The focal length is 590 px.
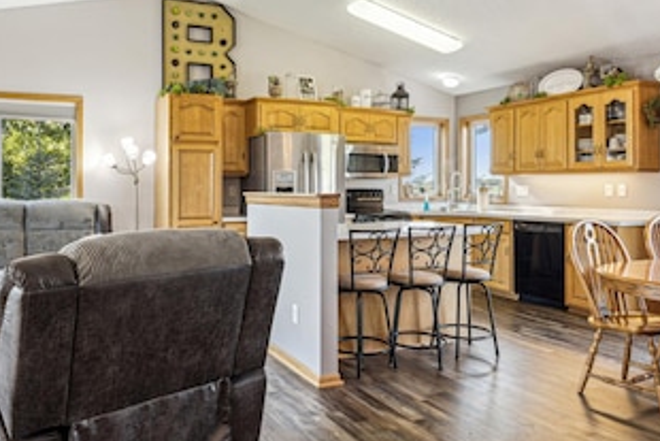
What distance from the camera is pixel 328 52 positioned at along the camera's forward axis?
696cm

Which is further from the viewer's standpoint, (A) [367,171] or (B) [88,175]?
(A) [367,171]

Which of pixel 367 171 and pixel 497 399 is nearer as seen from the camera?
pixel 497 399

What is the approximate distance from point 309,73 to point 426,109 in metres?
1.68

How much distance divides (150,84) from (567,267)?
4.48 m

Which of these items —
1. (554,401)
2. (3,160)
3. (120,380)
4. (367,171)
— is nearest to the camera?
(120,380)

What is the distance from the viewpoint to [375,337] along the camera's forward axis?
4066 mm

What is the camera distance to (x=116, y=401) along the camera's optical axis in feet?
5.65

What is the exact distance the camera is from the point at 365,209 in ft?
22.7

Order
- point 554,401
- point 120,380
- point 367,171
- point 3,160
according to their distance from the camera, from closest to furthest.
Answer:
point 120,380 → point 554,401 → point 3,160 → point 367,171

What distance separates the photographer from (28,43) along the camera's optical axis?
5.37 metres

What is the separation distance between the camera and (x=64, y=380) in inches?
62.1

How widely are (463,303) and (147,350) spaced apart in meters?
3.58

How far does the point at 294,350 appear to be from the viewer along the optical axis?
3783mm

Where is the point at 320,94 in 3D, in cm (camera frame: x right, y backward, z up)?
(-14, -689, 149)

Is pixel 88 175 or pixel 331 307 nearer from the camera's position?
pixel 331 307

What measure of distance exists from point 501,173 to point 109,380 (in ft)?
19.3

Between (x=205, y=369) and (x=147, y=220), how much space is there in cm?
443

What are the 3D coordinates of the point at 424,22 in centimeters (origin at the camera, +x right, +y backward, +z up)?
(90, -580, 195)

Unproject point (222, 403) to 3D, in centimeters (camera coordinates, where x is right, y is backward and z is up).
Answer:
(-39, -205, -64)

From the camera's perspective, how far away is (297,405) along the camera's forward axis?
315 cm

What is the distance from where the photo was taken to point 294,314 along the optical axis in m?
3.77

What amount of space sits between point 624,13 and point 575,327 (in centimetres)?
256
